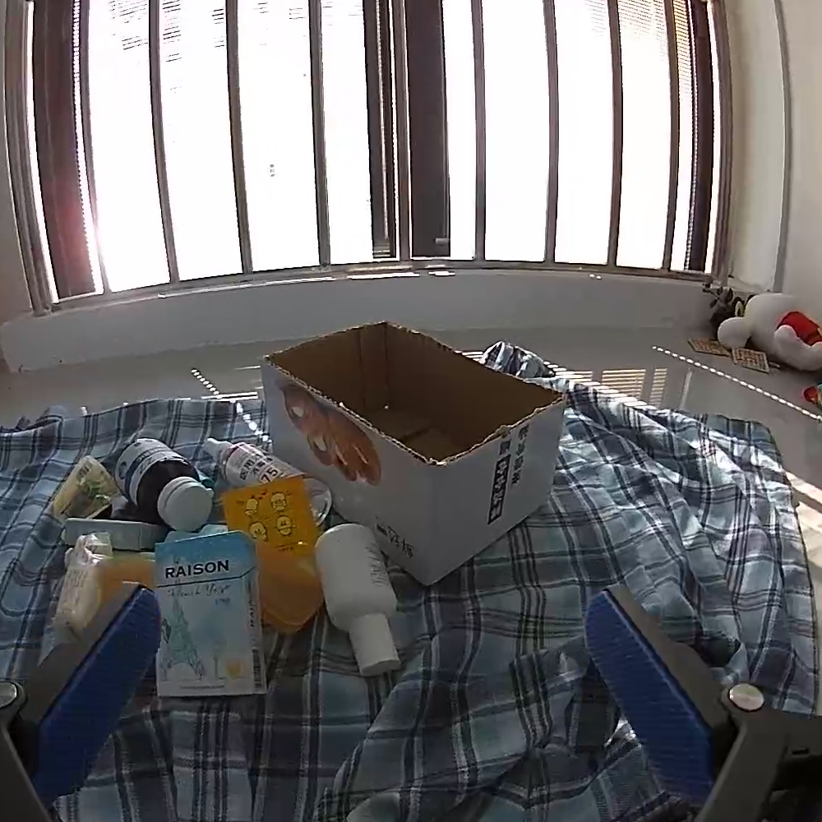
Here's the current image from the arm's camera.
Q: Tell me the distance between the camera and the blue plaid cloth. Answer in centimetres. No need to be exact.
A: 22 cm
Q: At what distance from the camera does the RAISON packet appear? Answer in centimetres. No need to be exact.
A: 24 cm
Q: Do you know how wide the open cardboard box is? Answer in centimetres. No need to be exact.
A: 16 cm
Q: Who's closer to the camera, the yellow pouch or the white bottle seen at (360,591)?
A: the white bottle
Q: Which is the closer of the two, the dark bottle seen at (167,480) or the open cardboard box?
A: the dark bottle
